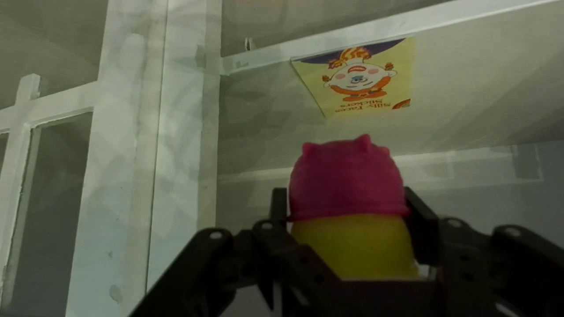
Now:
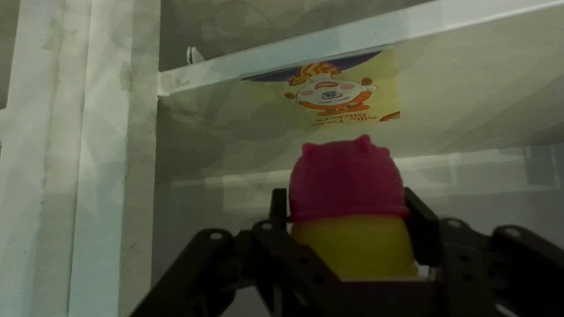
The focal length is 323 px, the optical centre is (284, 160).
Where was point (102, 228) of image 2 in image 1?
[182, 171]
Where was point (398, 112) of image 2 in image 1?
[409, 100]
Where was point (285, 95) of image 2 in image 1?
[322, 78]
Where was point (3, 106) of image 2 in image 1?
[95, 80]
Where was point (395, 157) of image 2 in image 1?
[397, 155]
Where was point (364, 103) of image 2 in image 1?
[383, 89]
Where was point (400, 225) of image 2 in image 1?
on the gripper
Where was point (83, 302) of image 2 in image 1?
[165, 230]
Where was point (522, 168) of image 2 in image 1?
[510, 164]
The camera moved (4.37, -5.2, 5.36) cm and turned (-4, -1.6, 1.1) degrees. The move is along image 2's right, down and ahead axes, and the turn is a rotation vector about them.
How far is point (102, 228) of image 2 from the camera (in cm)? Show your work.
In image 1: (182, 171)
Lens distortion: small
Corrected for the turn = (182, 171) rotated by (4, 1.6, -1.1) degrees = (192, 150)
Disparity in x = 192 - 102 = 90 px
Pixels from centre = 192 - 284 = -92 px
Depth = (focal length × move right - pixels from centre × move ahead) / disparity = (323 × 4.37 - (-92) × 5.36) / 90 = (1411.51 - (-493.12)) / 90 = 1904.63 / 90 = 21.2 cm
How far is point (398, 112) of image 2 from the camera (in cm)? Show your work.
In image 1: (409, 100)
Lens distortion: small
Corrected for the turn = (409, 100) rotated by (4, 1.6, -1.1) degrees = (420, 73)
Disparity in y = 73 - 112 = -39 px
Pixels from centre = 73 - 160 = -87 px
Depth = (focal length × move down - pixels from centre × move ahead) / disparity = (323 × (-5.2) - (-87) × 5.36) / (-39) = (-1679.6 - (-466.32)) / (-39) = -1213.28 / (-39) = 31.1 cm
